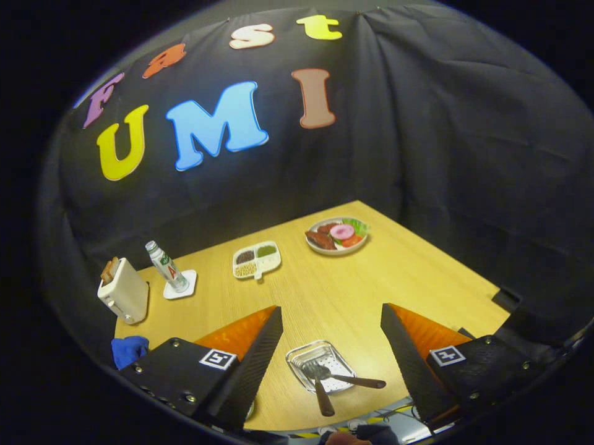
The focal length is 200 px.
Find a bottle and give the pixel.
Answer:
(165, 266)

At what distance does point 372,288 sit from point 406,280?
0.094 meters

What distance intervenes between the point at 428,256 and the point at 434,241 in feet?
0.919

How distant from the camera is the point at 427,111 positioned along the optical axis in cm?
48.7

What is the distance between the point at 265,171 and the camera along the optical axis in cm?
67.9

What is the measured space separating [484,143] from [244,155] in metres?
0.793

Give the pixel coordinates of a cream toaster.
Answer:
(124, 292)

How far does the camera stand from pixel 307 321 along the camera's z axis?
388 mm

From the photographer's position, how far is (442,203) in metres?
0.602

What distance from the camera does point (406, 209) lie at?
795mm

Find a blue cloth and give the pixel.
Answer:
[129, 350]

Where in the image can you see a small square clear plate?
[339,368]

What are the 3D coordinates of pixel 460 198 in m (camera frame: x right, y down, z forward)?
(0.563, -0.101, 0.518)

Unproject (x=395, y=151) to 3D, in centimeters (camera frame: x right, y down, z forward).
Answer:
(39.4, -34.5, 70.8)

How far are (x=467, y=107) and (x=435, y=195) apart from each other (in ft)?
1.382

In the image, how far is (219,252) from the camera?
2.464ft

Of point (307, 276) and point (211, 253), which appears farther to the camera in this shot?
point (211, 253)

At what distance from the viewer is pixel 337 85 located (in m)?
0.561

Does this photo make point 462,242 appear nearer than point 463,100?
No

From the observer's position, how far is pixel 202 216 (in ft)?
2.271

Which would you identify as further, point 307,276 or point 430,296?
point 307,276
